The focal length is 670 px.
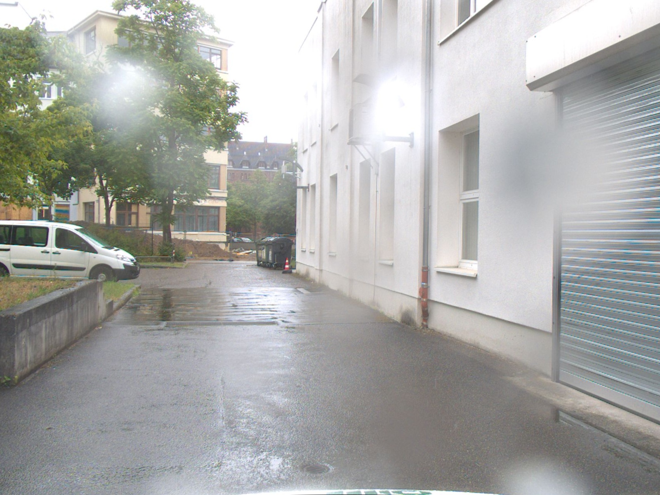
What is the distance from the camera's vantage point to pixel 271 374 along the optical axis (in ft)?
25.5

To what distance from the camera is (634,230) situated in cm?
625

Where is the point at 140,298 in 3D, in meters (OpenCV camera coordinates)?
(-4.89, 1.27, 17.31)

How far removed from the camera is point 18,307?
7446 millimetres

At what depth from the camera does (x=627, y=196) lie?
638 centimetres

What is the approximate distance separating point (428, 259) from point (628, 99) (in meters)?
5.77

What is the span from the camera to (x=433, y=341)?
34.2ft

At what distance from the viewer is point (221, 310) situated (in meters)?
15.1

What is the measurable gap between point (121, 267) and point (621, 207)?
16.8m

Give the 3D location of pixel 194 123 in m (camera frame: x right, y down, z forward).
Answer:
(-7.41, -6.44, 36.45)

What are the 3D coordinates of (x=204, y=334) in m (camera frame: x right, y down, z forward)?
(-2.07, 1.38, 11.08)

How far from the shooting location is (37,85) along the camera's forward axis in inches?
486

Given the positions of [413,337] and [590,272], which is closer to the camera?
[590,272]

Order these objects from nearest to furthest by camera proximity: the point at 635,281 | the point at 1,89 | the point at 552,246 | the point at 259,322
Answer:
the point at 635,281 < the point at 552,246 < the point at 1,89 < the point at 259,322

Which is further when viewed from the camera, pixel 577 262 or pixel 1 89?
pixel 1 89

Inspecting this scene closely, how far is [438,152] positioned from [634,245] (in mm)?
5613

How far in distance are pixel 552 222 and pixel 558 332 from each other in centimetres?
122

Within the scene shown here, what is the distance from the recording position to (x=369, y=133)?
14458 millimetres

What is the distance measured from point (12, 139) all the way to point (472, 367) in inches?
315

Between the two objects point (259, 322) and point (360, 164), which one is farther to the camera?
point (360, 164)

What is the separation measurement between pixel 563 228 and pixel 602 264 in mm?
880

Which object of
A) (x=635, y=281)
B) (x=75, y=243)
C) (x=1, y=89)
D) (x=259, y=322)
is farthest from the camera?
(x=75, y=243)

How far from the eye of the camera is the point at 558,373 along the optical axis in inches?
297
